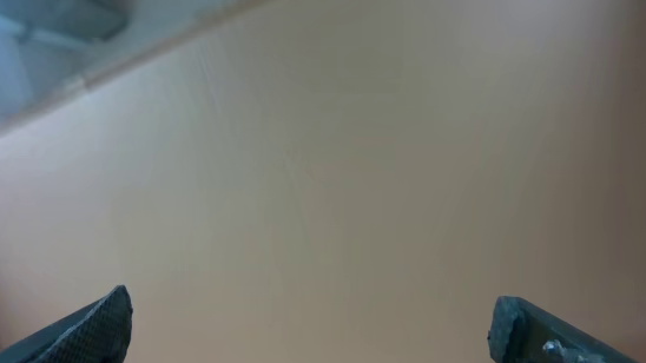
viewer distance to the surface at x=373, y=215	66 cm.
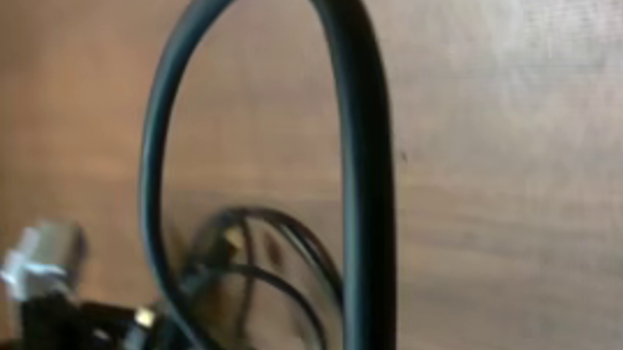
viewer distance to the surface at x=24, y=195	82 cm.
